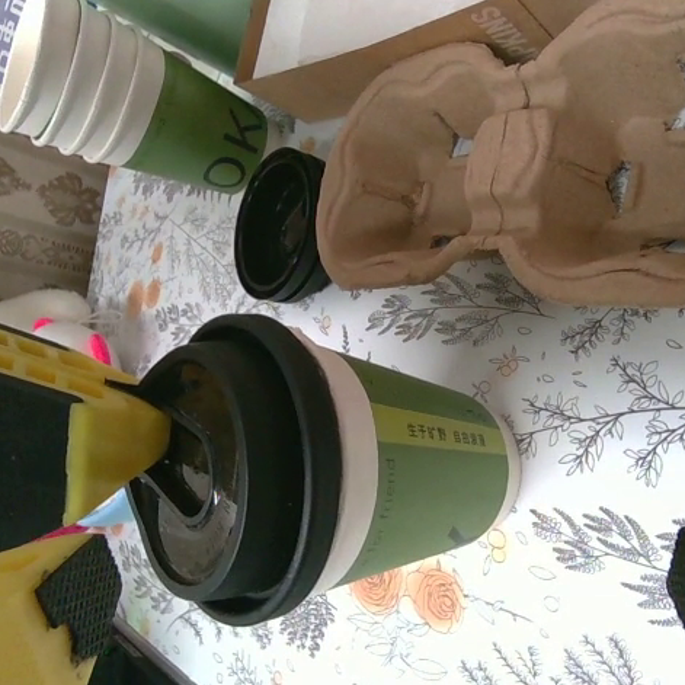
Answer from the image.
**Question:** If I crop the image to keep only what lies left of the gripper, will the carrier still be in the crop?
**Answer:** no

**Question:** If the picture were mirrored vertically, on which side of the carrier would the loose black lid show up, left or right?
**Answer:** left

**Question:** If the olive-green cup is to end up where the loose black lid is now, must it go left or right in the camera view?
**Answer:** left

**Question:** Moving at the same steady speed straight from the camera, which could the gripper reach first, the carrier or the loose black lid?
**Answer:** the carrier

